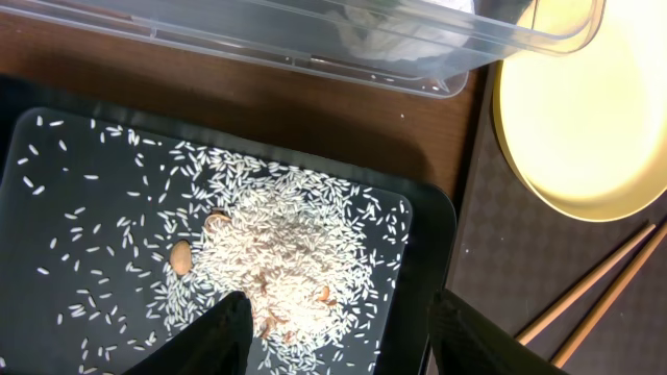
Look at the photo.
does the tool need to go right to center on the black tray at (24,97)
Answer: no
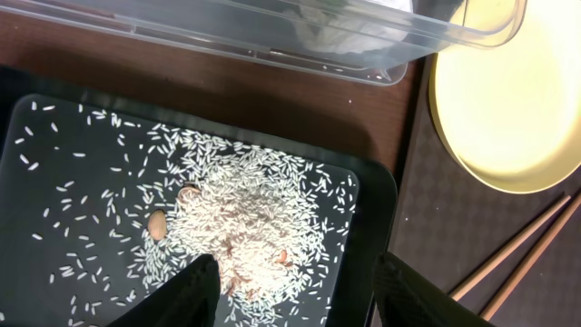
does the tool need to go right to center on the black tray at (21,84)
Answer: no
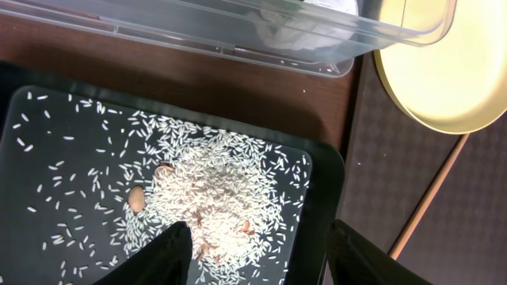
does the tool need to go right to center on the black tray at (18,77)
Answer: no
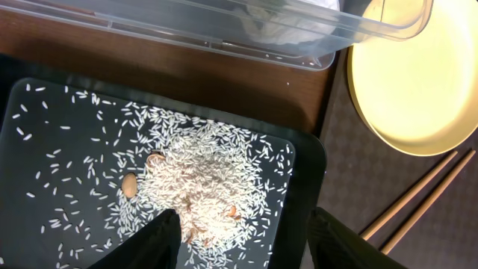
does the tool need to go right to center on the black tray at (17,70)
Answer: no
